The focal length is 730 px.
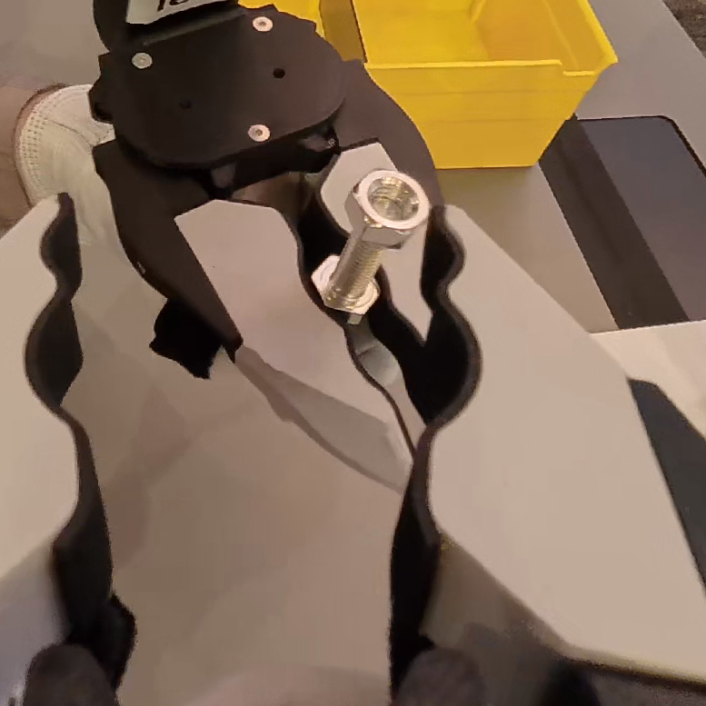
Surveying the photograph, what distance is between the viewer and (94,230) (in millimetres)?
280

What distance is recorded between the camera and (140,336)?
0.420 m

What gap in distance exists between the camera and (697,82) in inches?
24.25

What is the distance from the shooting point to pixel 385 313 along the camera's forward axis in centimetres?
19.5
